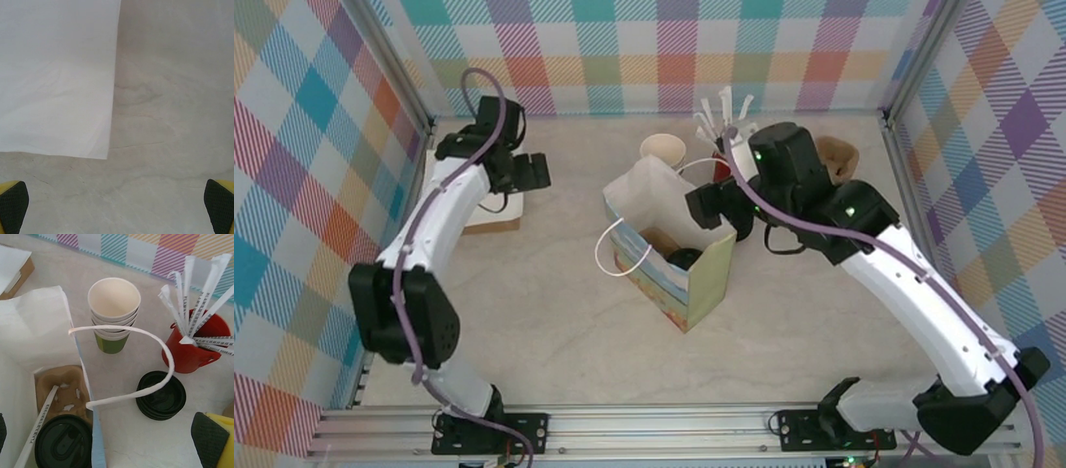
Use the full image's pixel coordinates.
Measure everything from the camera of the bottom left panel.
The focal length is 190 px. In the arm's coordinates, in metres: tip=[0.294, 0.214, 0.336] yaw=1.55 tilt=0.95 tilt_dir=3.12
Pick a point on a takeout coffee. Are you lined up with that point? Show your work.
Takeout coffee: pixel (63, 442)
Going straight down, the gripper lands at: (98, 434)
Error right in the picture ≈ -0.050 m
Error up in the picture ≈ 0.001 m
Picture right, in the arm's axes = (cos(yaw), sin(yaw)) = (cos(1.55), sin(1.55)) = (0.021, 1.000)
Picture up, in the arm's axes = (-sin(yaw), cos(yaw)) = (-1.000, 0.021)
Move = error right × picture right + error up × picture up = -0.050 × (0.021, 1.000) + 0.001 × (-1.000, 0.021) = (-0.002, -0.050) m
New position = tip + move = (0.294, 0.214) + (-0.002, -0.050) = (0.292, 0.164) m
Length of the move = √((-0.002)² + (-0.050)²) = 0.050 m
Lined up (within 0.02 m)? 0.050 ≥ 0.02, so no
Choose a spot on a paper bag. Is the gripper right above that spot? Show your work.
Paper bag: pixel (4, 331)
Going straight down, the gripper lands at: (98, 434)
Error right in the picture ≈ -0.121 m
Error up in the picture ≈ 0.128 m
Picture right, in the arm's axes = (cos(yaw), sin(yaw)) = (cos(1.55), sin(1.55)) = (0.021, 1.000)
Picture up, in the arm's axes = (-sin(yaw), cos(yaw)) = (-1.000, 0.021)
Move = error right × picture right + error up × picture up = -0.121 × (0.021, 1.000) + 0.128 × (-1.000, 0.021) = (-0.131, -0.118) m
New position = tip + move = (0.294, 0.214) + (-0.131, -0.118) = (0.163, 0.096) m
Length of the move = √((-0.131)² + (-0.118)²) = 0.176 m
Lined up (within 0.02 m)? 0.176 ≥ 0.02, so no
